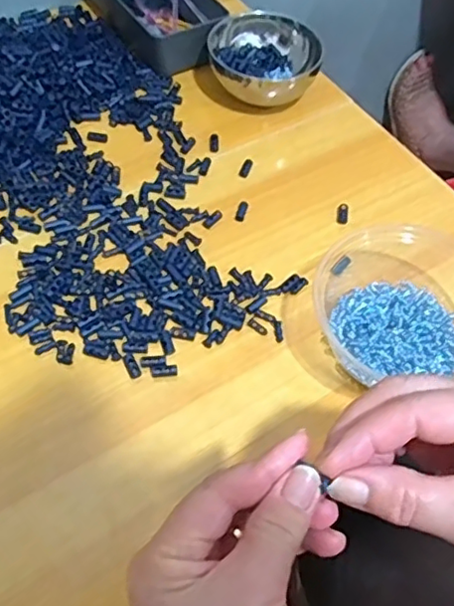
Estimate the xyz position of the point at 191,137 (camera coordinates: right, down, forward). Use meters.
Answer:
(-0.034, -0.156, 0.577)

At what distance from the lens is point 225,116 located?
0.59 metres

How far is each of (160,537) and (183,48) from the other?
499 mm

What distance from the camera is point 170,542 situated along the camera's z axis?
0.25m

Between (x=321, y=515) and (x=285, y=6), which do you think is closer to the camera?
(x=321, y=515)

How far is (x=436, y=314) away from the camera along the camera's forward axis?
46.3cm

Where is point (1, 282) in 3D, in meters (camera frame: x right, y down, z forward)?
(-0.176, -0.016, 0.477)

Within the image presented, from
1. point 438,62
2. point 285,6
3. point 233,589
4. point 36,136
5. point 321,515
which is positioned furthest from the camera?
point 438,62

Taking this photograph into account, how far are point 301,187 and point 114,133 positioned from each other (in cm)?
18.4

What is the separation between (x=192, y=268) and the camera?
493 millimetres

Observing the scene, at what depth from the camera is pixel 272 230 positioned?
523mm

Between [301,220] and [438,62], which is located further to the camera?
[438,62]

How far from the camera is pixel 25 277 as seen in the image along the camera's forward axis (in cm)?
48.0

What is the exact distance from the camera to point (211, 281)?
486 millimetres

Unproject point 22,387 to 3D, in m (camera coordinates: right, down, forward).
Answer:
(-0.144, 0.059, 0.429)

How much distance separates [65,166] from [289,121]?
0.23m

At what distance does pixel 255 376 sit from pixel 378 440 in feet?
0.62

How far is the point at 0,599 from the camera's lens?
35.5 cm

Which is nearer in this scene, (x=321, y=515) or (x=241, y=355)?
(x=321, y=515)

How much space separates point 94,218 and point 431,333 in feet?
0.95

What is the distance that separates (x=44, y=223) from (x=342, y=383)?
0.28 meters

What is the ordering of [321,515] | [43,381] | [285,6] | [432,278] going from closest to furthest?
[321,515]
[43,381]
[432,278]
[285,6]

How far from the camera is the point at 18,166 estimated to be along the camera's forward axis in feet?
1.77
